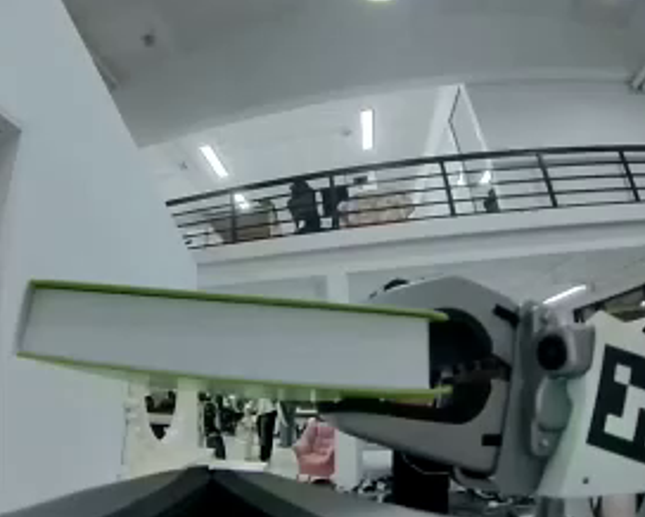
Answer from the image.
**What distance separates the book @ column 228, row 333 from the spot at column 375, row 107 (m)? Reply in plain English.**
Measured point to point, the book @ column 228, row 333 and the spot at column 375, row 107 are 6.21 m apart.

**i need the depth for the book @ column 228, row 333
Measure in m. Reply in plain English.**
The image puts the book @ column 228, row 333 at a depth of 0.11 m.

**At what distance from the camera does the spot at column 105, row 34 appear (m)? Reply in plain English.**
The spot at column 105, row 34 has a depth from the camera of 3.79 m.

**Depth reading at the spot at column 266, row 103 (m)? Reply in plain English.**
The z-distance from the camera to the spot at column 266, row 103 is 4.60 m.

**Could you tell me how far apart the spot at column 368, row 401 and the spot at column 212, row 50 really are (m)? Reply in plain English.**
In the real scene, the spot at column 368, row 401 and the spot at column 212, row 50 are separated by 5.25 m, point to point.

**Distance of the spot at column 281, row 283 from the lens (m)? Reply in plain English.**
From the look of it, the spot at column 281, row 283 is 4.22 m from the camera.

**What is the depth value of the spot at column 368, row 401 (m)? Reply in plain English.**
The depth of the spot at column 368, row 401 is 0.18 m.

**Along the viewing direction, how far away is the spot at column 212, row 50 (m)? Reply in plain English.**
In this image, the depth of the spot at column 212, row 50 is roughly 4.35 m.

